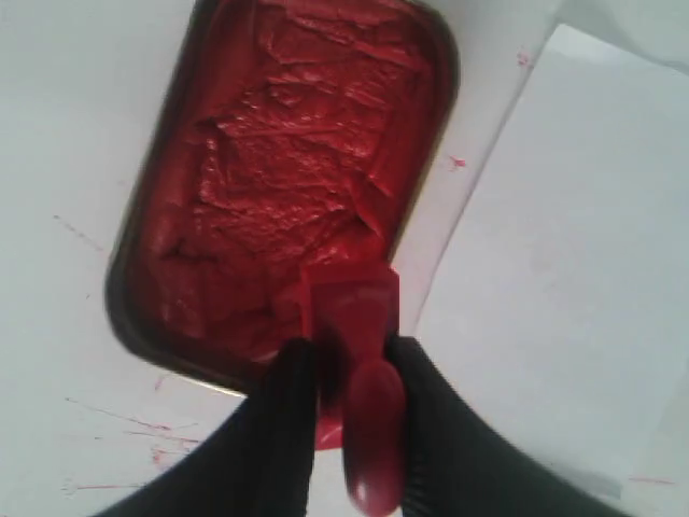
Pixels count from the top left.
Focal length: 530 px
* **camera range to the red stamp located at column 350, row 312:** 0.109 meters
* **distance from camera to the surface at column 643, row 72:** 0.180 meters
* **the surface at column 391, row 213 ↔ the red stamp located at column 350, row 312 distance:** 0.061 meters
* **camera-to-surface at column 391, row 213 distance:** 0.164 meters
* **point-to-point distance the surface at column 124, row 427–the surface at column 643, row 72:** 0.219 meters
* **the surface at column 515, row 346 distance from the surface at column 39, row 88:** 0.187 meters
